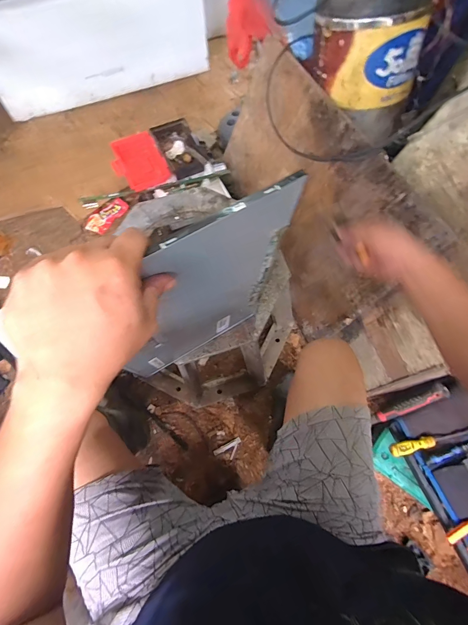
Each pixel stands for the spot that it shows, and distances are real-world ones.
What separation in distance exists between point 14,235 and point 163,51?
88.3 centimetres

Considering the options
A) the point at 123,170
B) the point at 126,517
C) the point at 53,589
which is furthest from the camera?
the point at 123,170

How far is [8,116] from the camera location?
50.00 inches

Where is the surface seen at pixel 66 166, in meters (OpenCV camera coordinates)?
(-0.607, -0.530, 1.206)

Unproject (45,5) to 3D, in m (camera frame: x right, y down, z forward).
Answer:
(-0.617, -1.007, 1.090)

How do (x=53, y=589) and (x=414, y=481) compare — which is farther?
(x=414, y=481)

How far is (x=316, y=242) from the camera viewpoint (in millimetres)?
906

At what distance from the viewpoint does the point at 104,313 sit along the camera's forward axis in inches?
8.44

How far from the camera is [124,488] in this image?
1.532 ft

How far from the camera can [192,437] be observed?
3.054ft

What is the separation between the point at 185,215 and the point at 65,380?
61.4 centimetres

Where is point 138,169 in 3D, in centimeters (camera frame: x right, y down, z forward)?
(-30.1, -44.8, 104.5)

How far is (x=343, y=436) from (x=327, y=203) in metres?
0.586

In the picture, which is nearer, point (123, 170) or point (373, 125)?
point (373, 125)

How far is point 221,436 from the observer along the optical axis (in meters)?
0.940

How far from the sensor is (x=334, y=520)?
46.0 centimetres

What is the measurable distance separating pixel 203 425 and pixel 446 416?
628 millimetres

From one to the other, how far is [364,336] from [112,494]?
0.678 meters

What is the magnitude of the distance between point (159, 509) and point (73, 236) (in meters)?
0.957

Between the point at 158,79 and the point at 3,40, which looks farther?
the point at 158,79

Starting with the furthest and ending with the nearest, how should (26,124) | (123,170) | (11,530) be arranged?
(26,124), (123,170), (11,530)

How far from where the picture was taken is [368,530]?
1.503 feet

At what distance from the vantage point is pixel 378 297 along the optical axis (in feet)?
2.621
